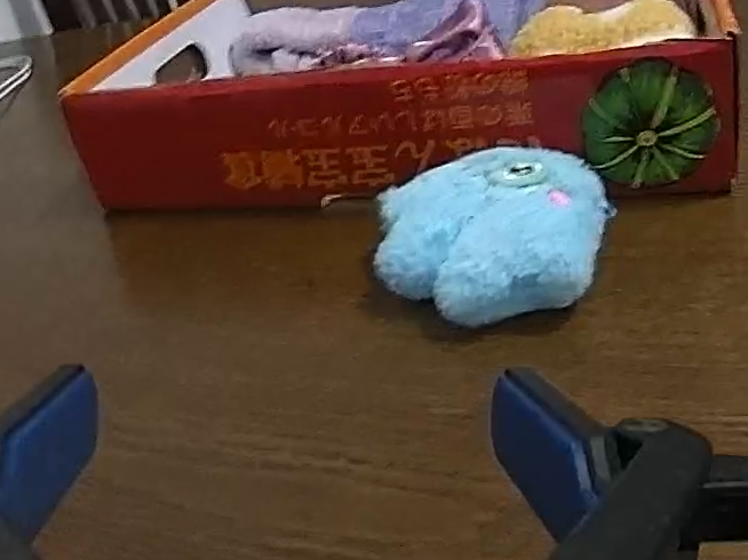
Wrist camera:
Quick one: is the light blue plush toy at x=485, y=238 under 4 centimeters wide?

No

how far apart the light blue plush toy at x=485, y=238 and the red cardboard box at x=411, y=146
In cm, please. Tell me briefly.

8.6 centimeters

Which sits in front relative to the camera, the light blue plush toy at x=485, y=238 or the red cardboard box at x=411, y=146? Tell me briefly.

The light blue plush toy is the nearer one.

